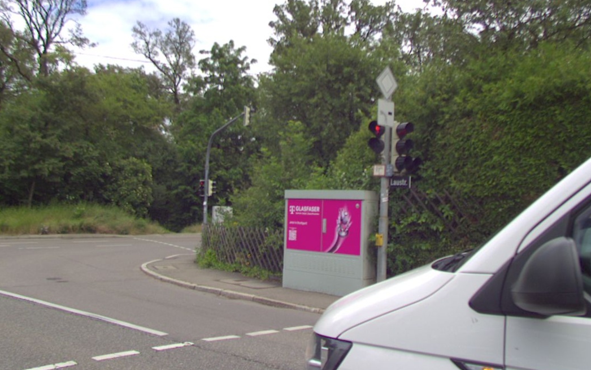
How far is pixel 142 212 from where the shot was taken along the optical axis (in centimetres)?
3375

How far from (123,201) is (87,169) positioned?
9.11 ft

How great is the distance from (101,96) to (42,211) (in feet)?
24.2

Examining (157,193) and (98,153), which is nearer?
(98,153)

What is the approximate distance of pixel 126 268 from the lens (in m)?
15.6

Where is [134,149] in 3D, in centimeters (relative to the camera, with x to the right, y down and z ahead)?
(-1241, -259, 4167)

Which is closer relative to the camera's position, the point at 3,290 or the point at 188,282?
the point at 3,290

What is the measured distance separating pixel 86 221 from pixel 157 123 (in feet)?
30.1

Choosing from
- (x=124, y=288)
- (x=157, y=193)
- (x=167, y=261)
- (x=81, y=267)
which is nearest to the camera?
(x=124, y=288)

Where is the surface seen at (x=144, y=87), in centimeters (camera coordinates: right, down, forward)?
(-1113, -674, 3983)

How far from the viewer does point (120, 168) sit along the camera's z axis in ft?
111

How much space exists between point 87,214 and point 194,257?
47.0 feet

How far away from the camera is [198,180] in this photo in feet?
122

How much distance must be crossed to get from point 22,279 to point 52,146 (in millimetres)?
19966

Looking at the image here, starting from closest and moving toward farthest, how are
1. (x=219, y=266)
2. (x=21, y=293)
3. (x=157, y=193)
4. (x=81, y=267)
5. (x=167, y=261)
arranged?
(x=21, y=293), (x=219, y=266), (x=81, y=267), (x=167, y=261), (x=157, y=193)

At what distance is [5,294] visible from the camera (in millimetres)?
9787

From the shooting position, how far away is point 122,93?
3676 cm

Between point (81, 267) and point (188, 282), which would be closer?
point (188, 282)

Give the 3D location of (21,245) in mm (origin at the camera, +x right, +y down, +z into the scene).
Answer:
(-12089, 2530, 23803)

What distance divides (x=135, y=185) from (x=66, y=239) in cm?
659

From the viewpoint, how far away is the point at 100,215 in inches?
1201

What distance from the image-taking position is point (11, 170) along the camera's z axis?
101ft

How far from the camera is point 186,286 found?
11.4m
